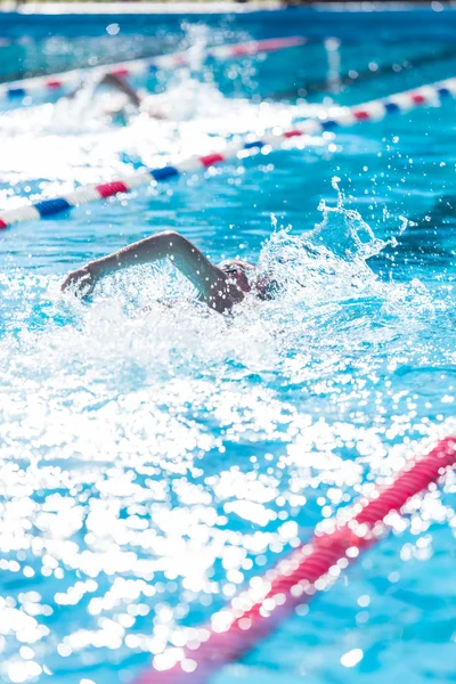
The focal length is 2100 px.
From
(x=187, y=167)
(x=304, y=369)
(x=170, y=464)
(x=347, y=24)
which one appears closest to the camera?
(x=170, y=464)

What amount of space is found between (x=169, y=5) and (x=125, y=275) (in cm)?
1840

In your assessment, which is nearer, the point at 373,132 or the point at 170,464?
the point at 170,464

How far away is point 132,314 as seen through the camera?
693cm

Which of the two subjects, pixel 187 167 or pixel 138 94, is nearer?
pixel 187 167

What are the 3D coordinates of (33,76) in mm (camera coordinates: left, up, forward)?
(1779, 2426, 19203)

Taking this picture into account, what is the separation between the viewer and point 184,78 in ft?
61.9

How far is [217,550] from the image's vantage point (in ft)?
15.5

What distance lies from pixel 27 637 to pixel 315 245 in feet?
15.0

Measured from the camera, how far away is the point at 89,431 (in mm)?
5797

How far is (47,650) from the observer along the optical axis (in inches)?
161

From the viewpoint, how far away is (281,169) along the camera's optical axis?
477 inches

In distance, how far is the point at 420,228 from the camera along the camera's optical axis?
9.80 metres

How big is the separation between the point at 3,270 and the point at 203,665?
4.80 meters

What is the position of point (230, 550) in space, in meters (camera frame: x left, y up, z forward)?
(-0.01, -0.47, 4.73)

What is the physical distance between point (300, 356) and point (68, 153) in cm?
641

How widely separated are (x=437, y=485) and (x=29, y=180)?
21.9 ft

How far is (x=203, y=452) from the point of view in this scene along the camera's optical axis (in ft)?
18.2

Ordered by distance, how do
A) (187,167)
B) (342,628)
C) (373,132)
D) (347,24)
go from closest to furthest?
(342,628) < (187,167) < (373,132) < (347,24)

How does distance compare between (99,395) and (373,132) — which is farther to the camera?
(373,132)

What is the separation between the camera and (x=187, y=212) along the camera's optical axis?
33.8 feet

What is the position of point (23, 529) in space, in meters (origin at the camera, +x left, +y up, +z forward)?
(0.47, -0.43, 4.84)

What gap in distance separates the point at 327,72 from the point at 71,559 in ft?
48.5
